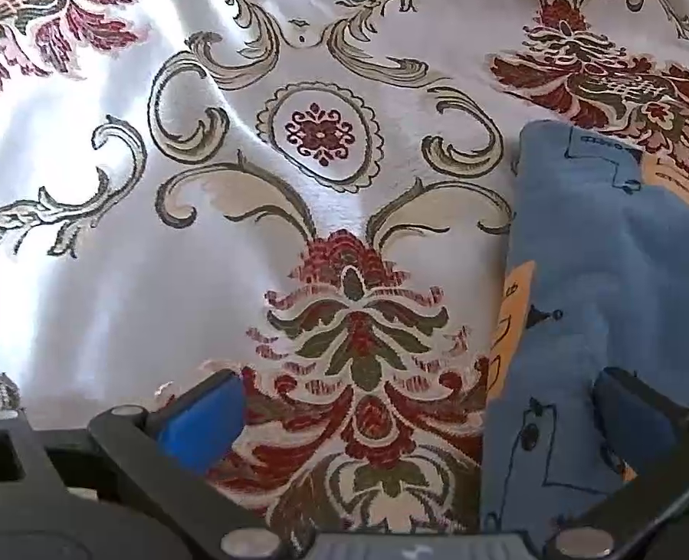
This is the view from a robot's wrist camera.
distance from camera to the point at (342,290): 0.215 meters
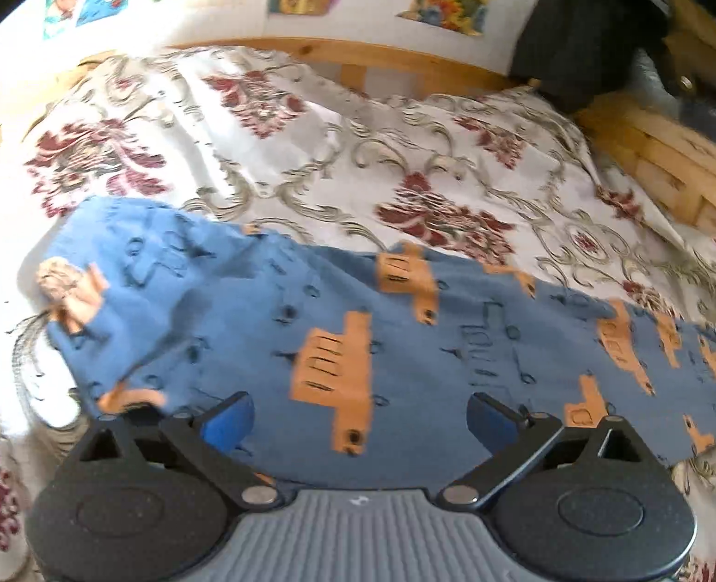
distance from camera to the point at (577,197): 0.460 meters
